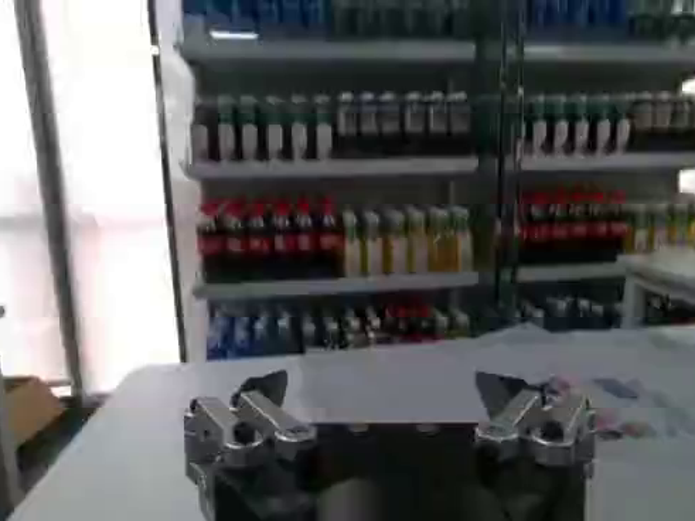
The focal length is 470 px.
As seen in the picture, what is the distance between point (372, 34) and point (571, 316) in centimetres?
112.6

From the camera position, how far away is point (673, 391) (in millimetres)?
543

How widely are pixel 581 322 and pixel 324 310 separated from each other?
2.848 feet

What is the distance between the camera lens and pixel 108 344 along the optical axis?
2.061m

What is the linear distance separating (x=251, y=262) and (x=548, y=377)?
1.041m

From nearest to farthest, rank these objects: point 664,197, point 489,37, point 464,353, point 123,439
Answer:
point 123,439
point 464,353
point 489,37
point 664,197

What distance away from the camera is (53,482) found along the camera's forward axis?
41.8 cm

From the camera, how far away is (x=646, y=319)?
152.0 centimetres

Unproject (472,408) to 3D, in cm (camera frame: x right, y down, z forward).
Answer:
(14.1, 16.7, 52.2)

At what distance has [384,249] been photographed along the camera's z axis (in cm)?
147.3

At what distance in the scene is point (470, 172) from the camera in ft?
5.091

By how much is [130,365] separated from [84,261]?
500 millimetres

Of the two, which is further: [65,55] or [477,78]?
[65,55]

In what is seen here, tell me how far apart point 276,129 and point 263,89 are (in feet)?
1.133

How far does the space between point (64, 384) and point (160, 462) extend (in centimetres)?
197.0

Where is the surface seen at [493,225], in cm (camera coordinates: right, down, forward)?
(43.7, -10.3, 139.5)

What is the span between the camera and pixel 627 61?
5.014 feet

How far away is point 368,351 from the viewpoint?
0.698 meters

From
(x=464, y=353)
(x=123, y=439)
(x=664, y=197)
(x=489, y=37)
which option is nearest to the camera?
(x=123, y=439)

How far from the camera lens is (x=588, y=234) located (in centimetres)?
153.0

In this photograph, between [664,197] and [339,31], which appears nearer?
[339,31]

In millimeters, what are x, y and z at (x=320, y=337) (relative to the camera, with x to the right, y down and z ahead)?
(-86, 248, 1501)
